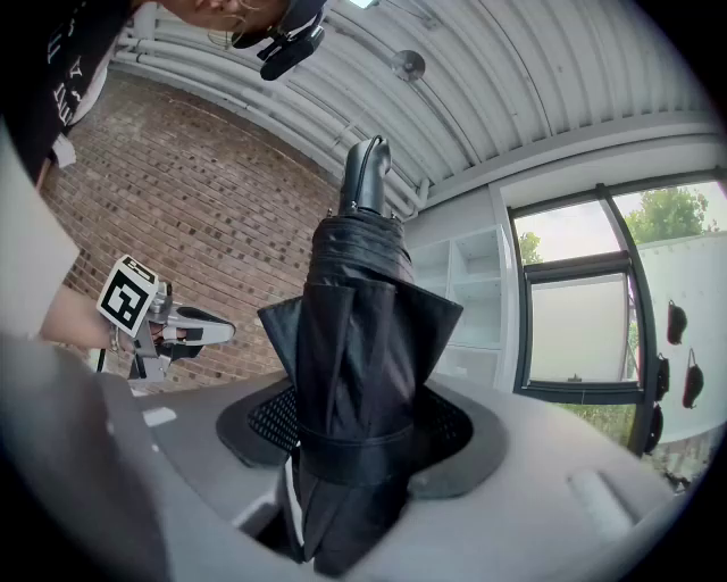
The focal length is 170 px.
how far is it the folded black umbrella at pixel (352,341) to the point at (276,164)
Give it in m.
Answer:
1.580
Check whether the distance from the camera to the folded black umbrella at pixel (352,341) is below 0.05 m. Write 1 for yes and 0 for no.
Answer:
0
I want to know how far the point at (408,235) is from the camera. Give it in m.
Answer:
1.803
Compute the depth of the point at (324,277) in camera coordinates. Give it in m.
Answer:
0.082
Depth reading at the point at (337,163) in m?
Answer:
1.289
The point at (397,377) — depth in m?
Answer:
0.074
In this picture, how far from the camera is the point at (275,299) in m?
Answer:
1.075
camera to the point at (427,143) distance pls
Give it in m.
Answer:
1.205
